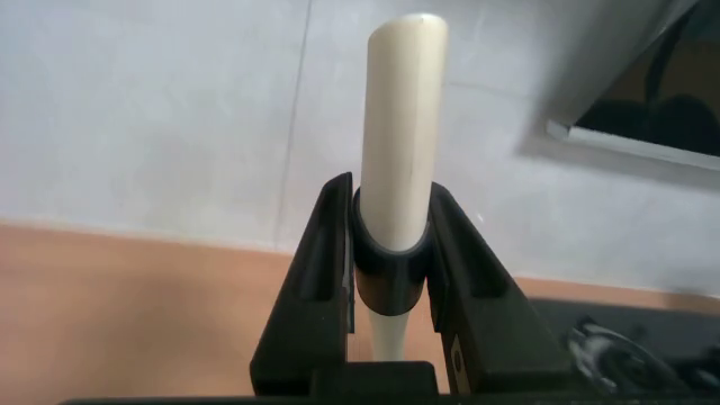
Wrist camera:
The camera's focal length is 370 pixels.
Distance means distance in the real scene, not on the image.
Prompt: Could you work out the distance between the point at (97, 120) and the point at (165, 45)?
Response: Roughly 7.1 in.

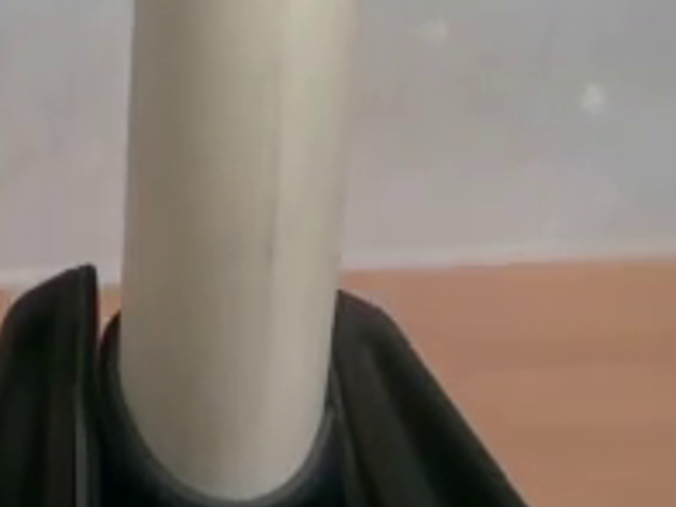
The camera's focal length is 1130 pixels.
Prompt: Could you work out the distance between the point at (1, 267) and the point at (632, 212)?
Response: Roughly 16.9 in.

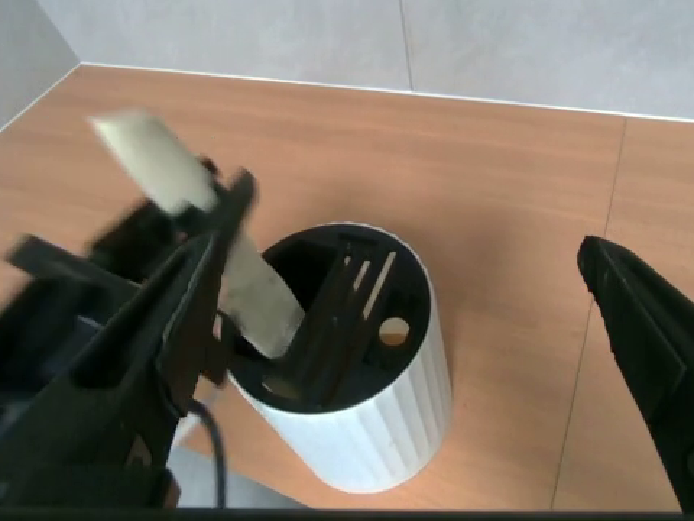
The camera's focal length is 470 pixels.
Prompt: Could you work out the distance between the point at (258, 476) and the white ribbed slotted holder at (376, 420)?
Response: Roughly 9.0 in.

